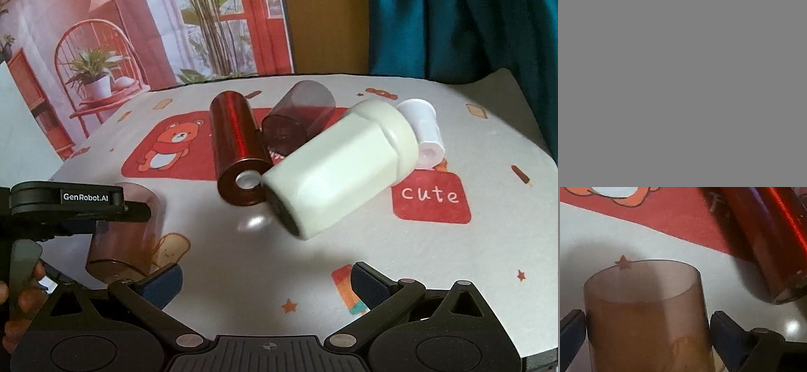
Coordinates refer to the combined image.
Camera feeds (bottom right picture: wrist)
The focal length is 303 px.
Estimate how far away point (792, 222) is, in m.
0.21
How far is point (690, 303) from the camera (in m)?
0.12
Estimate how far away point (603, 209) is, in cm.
24.4
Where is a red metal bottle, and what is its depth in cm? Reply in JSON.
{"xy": [765, 208], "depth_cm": 22.4}
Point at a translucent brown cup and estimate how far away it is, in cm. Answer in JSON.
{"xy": [648, 327], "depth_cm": 11.6}
